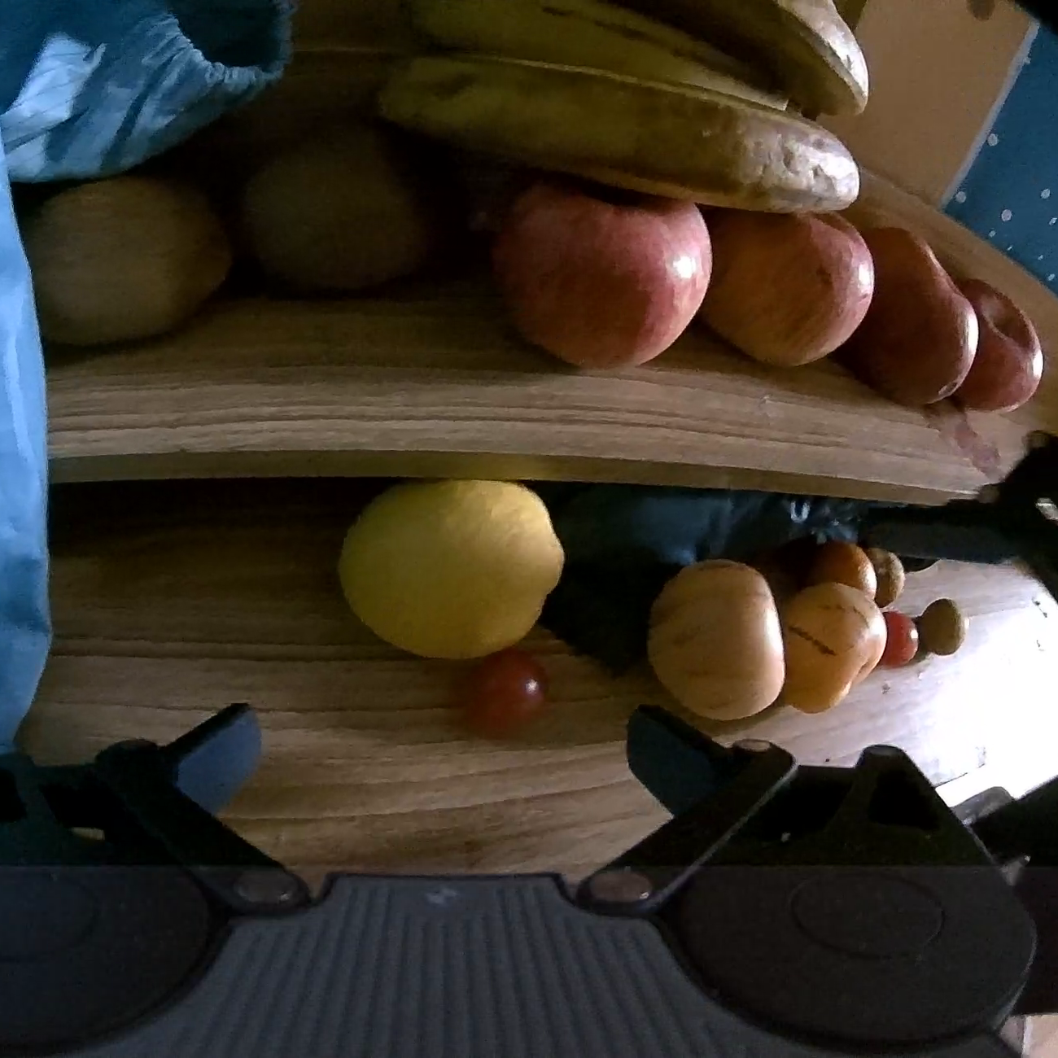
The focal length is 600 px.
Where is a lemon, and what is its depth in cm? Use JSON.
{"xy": [445, 567], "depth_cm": 15.4}
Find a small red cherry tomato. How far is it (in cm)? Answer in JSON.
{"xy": [504, 692], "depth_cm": 16.8}
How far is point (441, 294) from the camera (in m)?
0.169
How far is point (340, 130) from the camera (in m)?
0.130
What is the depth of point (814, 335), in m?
0.153
